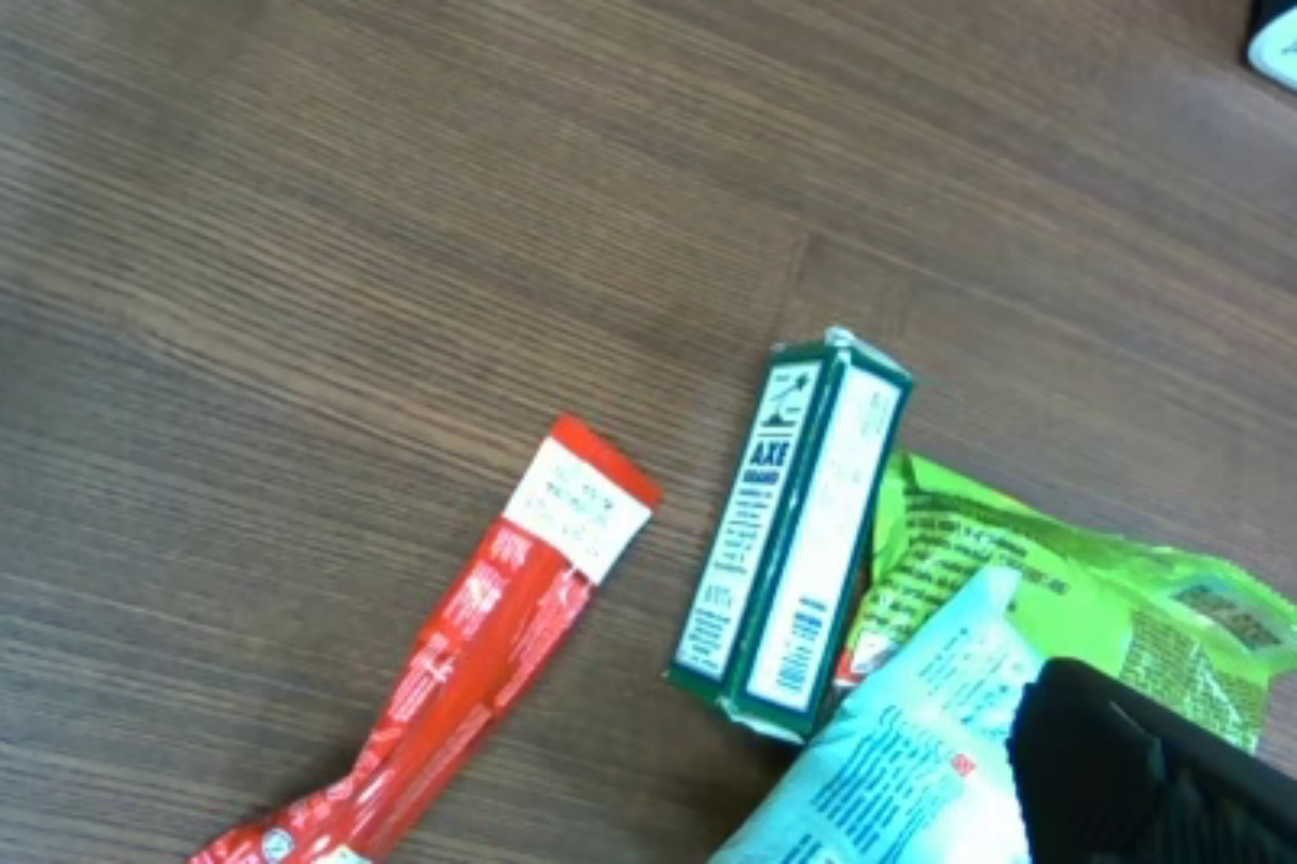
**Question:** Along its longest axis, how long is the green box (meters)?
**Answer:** Roughly 0.097 metres

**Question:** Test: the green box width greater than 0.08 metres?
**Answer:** No

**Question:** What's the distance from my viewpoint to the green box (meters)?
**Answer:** Roughly 0.249 metres

